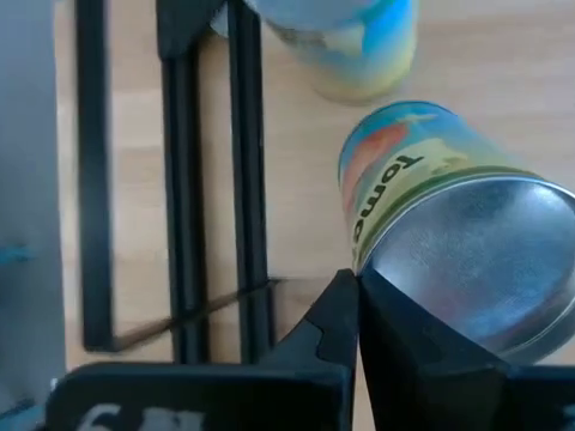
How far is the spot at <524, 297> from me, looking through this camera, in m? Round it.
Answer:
0.12 meters
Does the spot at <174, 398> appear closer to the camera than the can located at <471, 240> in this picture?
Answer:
yes
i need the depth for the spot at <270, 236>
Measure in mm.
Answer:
241 millimeters
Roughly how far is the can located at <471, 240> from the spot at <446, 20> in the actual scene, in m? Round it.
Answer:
0.15 meters
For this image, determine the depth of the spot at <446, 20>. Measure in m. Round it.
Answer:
0.21 meters
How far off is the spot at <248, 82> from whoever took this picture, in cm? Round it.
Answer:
28 centimeters
